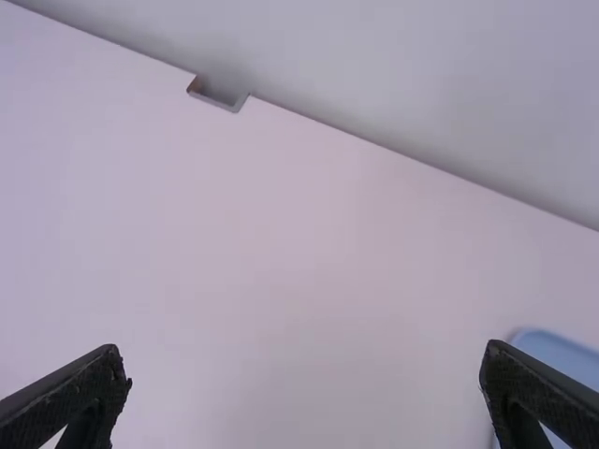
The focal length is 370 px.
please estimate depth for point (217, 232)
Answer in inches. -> 13.3 in
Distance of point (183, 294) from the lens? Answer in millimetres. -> 311 mm
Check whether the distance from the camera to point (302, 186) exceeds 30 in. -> no
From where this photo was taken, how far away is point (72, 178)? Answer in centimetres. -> 34.3 cm
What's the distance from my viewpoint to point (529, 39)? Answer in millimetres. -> 286 mm
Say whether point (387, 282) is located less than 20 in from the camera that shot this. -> yes
